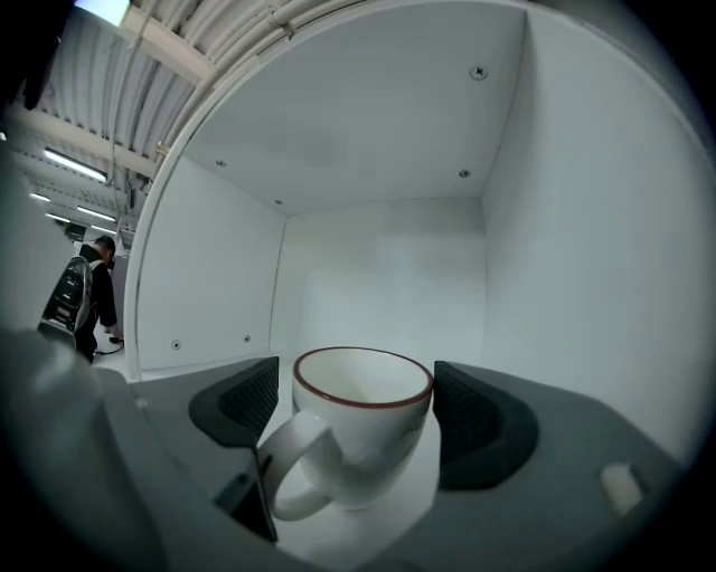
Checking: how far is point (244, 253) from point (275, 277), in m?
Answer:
Somewhere around 0.087 meters.
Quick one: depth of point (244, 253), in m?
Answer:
It's roughly 0.264 meters from the lens.
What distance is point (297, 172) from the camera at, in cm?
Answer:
Looks like 22.5 centimeters.
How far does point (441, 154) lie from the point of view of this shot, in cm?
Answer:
That's 16.7 centimeters.
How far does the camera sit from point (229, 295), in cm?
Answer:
I'd say 24.3 centimeters.
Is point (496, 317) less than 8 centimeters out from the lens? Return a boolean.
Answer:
False
